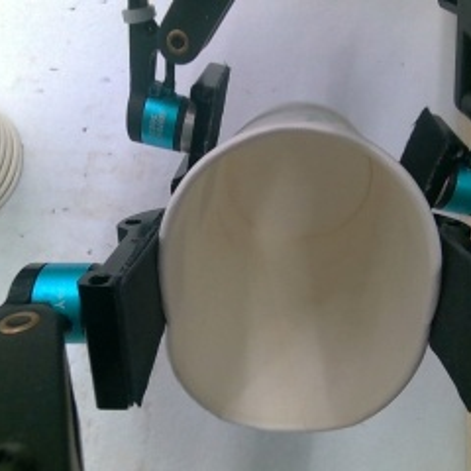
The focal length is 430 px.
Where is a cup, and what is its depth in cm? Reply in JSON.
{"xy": [301, 256], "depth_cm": 13.7}
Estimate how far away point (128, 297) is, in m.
0.076
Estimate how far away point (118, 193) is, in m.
0.222
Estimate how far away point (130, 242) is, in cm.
8.8
